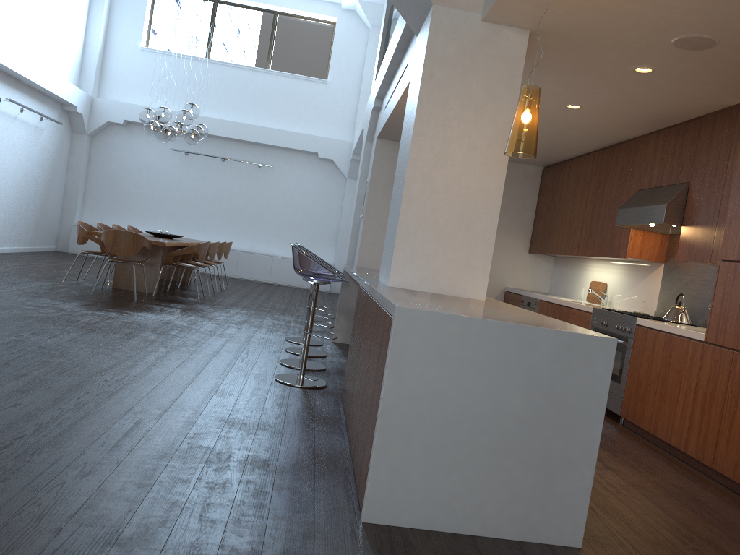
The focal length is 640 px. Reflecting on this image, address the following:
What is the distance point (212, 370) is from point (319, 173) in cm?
1010

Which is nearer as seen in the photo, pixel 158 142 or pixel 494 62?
pixel 494 62

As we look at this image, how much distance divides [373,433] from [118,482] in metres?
1.02

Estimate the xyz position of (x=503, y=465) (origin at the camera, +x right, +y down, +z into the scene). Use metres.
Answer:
(0.53, 0.74, 2.54)

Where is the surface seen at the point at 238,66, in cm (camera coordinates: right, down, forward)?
(-288, -462, 1407)

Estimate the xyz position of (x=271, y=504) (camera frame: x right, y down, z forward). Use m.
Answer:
(-0.39, 0.90, 2.54)

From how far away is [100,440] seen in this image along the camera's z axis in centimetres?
294

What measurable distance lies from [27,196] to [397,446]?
11679 mm

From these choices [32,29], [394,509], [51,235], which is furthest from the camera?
[51,235]

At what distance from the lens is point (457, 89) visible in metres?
3.81

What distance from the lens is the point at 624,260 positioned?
6510mm

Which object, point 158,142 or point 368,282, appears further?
point 158,142

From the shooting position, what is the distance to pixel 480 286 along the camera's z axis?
12.8 ft

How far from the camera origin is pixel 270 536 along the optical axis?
2.27m

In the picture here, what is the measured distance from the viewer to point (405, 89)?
5.62m

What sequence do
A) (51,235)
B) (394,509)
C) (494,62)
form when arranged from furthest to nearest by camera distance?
(51,235) > (494,62) > (394,509)

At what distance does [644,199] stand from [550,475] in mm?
3628

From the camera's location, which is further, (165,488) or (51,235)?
(51,235)

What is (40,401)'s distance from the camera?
3.37 metres

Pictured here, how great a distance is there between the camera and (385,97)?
780 centimetres

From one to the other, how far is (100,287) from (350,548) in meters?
7.34

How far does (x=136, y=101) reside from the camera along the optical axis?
13.9 meters

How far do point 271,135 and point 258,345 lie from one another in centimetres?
878
